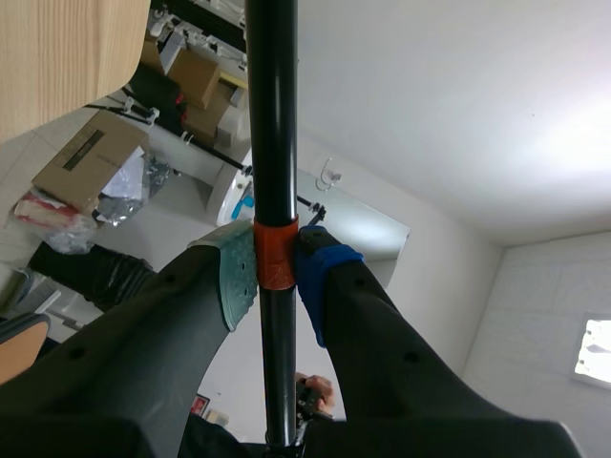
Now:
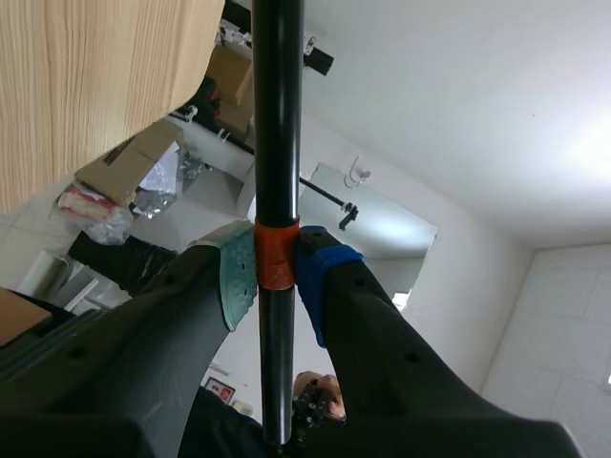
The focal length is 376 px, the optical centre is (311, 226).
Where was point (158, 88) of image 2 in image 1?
[79, 71]
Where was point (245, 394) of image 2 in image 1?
[219, 403]
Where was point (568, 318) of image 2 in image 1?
[537, 312]
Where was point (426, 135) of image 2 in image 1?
[394, 137]
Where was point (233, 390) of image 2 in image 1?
[208, 400]
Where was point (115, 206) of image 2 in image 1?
[76, 214]
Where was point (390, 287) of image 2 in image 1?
hidden
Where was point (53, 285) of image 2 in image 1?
[12, 299]
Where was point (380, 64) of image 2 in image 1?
[345, 66]
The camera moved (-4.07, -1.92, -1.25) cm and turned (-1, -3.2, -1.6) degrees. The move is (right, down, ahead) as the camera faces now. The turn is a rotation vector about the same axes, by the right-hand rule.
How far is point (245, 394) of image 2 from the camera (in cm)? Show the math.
In image 1: (219, 403)
Lens distortion: small
Corrected for the turn = (219, 403) rotated by (1, 3.2, 1.6) degrees = (237, 391)
Disparity in x = 237 − 245 = -8 px, too small to triangulate
Depth by eye ≈ 218.7 cm
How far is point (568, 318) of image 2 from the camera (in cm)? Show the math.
In image 1: (537, 312)
Lens distortion: small
Corrected for the turn = (537, 312) rotated by (1, 3.2, 1.6) degrees = (563, 315)
Disparity in x = 563 − 568 = -5 px, too small to triangulate
Depth by eye ≈ 203.6 cm
